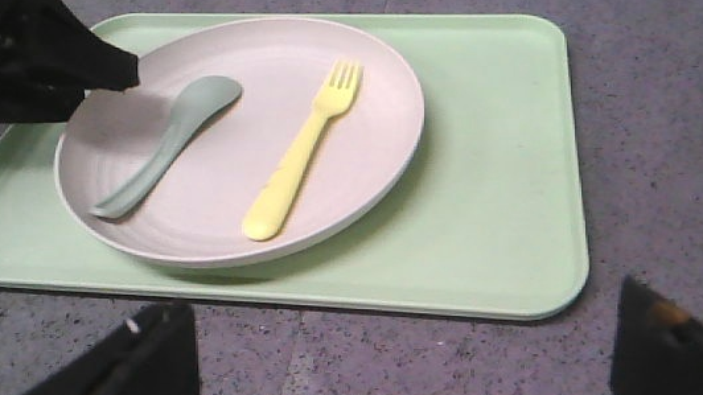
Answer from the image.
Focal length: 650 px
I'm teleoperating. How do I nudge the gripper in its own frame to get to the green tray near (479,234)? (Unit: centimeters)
4.6 to the right; 9.2 down; 22.9 forward

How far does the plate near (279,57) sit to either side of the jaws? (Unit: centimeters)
8.7 to the left

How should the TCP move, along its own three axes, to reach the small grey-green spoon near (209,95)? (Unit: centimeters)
12.9 to the left; 4.1 down; 34.1 forward

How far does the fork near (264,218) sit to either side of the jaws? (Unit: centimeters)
7.5 to the left

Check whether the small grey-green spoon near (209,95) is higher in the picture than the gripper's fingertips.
yes

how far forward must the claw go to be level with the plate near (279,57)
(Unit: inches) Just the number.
15.2

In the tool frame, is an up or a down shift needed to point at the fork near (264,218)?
down

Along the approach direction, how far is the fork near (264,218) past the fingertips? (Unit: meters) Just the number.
0.240

